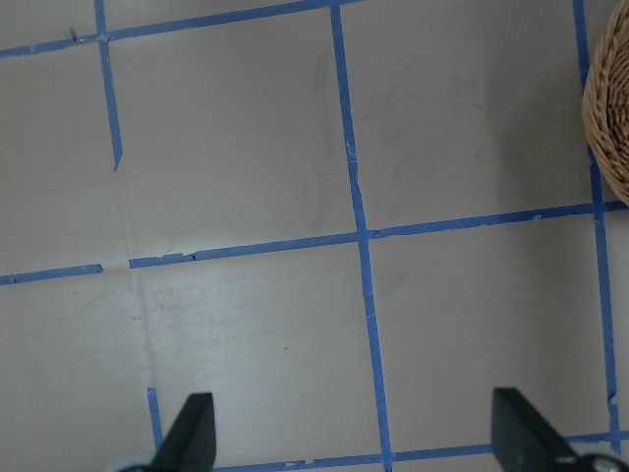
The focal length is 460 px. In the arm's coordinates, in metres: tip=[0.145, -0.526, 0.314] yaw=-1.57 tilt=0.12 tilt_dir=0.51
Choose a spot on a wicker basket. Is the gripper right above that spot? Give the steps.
Wicker basket: pixel (603, 123)
Going straight down, the gripper lands at: (347, 290)
Gap right in the picture ≈ 0.217 m
Gap up in the picture ≈ 0.148 m
Picture right, in the arm's axes = (cos(yaw), sin(yaw)) = (cos(-1.57), sin(-1.57)) = (0.001, -1.000)
Picture up, in the arm's axes = (-sin(yaw), cos(yaw)) = (1.000, 0.001)
Move = gap right × picture right + gap up × picture up = 0.217 × (0.001, -1.000) + 0.148 × (1.000, 0.001) = (0.148, -0.217) m
New position = tip + move = (0.145, -0.526) + (0.148, -0.217) = (0.293, -0.743) m
Distance to move = √(0.148² + (-0.217)²) = 0.263 m
Lined up (within 0.02 m)? 0.263 ≥ 0.02, so no
